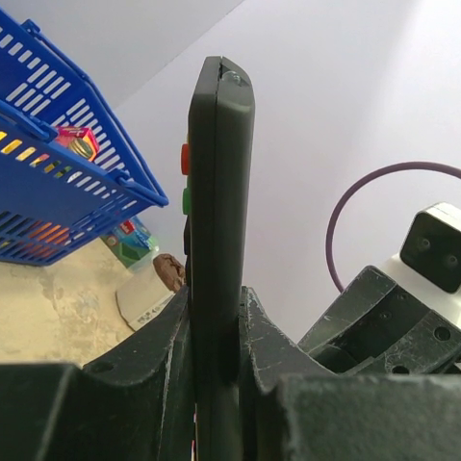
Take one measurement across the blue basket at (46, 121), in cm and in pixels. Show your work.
Real span: about 32.5 cm
Edge pixels: (46, 39), (46, 264)
Span in the image = 264 - 39 = 225 px
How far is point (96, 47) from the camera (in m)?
0.70
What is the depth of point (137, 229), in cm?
79.5
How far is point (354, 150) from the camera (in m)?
0.80
